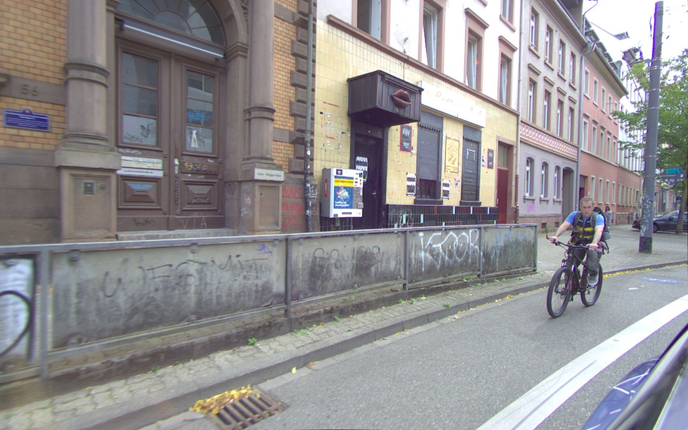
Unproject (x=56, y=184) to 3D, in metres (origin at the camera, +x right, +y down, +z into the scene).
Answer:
(-3.64, -0.33, 4.58)

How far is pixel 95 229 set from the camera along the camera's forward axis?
4619 millimetres

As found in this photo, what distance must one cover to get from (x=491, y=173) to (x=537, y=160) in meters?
5.04

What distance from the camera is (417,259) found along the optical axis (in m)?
5.42

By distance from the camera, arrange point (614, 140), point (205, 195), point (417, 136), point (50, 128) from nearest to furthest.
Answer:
point (50, 128) → point (205, 195) → point (417, 136) → point (614, 140)

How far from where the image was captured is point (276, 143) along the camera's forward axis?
7.06 meters

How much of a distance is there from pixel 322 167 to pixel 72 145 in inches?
178

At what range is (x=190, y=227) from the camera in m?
6.44

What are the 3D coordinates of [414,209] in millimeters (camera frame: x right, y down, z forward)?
(2153, -40, 10159)

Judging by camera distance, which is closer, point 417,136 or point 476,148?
point 417,136

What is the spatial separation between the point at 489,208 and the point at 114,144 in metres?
12.2

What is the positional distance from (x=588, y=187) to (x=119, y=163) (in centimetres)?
2795

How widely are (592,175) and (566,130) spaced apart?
659 cm

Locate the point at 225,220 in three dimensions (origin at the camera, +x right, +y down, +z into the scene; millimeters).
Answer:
(-2204, 188, 6875)

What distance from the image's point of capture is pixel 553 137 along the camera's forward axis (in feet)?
61.0

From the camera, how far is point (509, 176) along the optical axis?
50.1 ft

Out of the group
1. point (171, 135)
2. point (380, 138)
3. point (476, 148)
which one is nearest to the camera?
point (171, 135)

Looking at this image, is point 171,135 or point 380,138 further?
point 380,138

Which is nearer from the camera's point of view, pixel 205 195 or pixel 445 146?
pixel 205 195

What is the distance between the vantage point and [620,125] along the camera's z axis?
31.0 metres

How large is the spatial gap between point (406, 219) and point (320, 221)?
3.21 metres

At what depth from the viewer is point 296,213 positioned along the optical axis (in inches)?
282

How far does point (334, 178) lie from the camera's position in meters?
7.51
